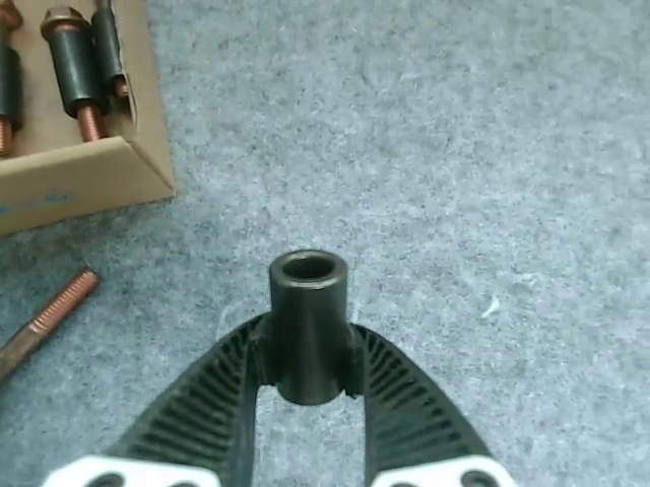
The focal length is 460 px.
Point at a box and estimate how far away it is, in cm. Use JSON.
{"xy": [71, 188], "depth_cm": 16.8}
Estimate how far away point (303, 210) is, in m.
0.201
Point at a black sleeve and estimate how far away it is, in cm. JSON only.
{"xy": [308, 293], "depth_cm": 10.2}
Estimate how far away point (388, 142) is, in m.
0.209
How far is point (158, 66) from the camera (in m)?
0.214
